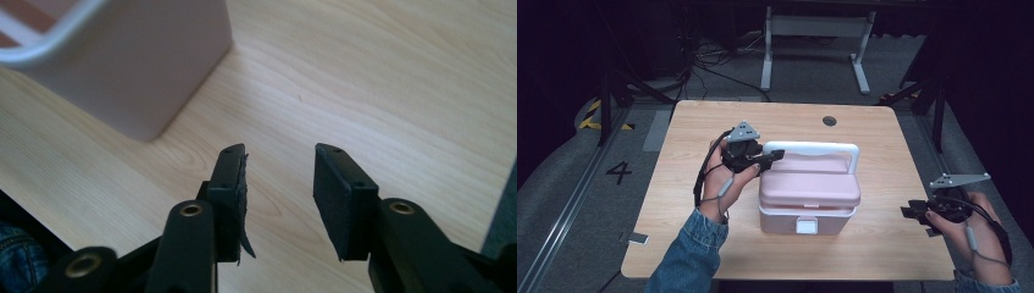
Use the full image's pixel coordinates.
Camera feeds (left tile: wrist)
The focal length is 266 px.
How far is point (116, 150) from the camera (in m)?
0.25
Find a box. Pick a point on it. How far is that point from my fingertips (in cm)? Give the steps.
Where the fingertips would meet: pixel (278, 161), depth ≈ 11.2 cm
Box: pixel (139, 60), depth ≈ 18.2 cm
Forward = object depth - fingertip depth = 18.2 - 11.2 = 7.0 cm
Right of the fingertips ≈ -9.0 cm
Down from the fingertips ≈ -6.6 cm
Straight-line distance = √(forward² + right² + down²) = √(7.0² + (-9.0)² + (-6.6)²) = 13.2 cm
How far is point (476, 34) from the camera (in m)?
0.26
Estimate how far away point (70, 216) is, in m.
0.23
